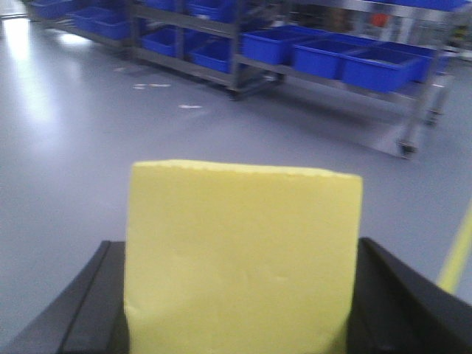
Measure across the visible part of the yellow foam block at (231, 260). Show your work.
Real size ≈ 5.8 cm
Opposite edges: (125, 254), (354, 269)
Size in pixels = √((354 - 125)² + (269 - 254)²) = 229 px
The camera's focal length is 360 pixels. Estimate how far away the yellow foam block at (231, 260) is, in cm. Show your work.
Distance = focal length × real size / size in pixels = 360 × 5.8 / 229 = 9.1 cm
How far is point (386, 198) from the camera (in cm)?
189.4
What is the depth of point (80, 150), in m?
2.200
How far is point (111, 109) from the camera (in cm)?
274.0
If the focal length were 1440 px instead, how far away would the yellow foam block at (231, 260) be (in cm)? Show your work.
Distance = focal length × real size / size in pixels = 1440 × 5.8 / 229 = 36.5 cm
